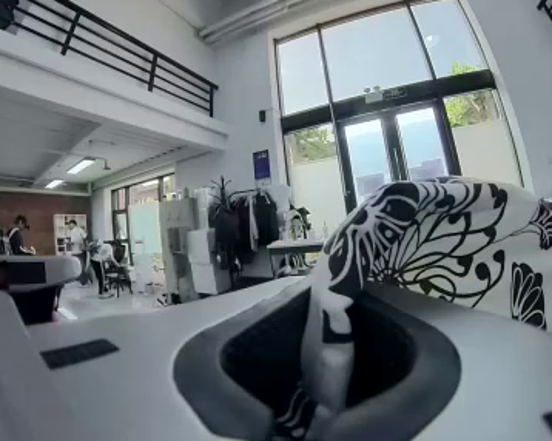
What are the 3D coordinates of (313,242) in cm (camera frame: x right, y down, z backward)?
(39.7, 24.6, -252.5)

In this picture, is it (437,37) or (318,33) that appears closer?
(437,37)

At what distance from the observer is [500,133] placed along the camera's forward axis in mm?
2108

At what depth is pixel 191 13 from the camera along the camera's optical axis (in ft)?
10.814

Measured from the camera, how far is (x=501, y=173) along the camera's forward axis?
218.2 centimetres

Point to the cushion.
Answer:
(449, 244)

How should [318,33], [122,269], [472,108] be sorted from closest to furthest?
1. [472,108]
2. [318,33]
3. [122,269]

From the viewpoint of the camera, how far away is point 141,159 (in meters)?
4.840

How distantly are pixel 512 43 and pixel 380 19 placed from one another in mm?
2211

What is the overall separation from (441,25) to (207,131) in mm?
4236

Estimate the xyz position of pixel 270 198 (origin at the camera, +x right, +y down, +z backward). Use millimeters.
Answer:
(-82, -315, -3385)

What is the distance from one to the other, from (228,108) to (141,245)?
11.492ft

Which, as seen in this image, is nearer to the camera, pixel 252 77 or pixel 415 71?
pixel 415 71

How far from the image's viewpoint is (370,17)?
9.097ft

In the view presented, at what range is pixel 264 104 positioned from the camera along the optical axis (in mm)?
3516

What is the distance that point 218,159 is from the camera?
4016 mm

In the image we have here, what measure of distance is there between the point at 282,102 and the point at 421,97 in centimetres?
230.9

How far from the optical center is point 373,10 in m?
2.680
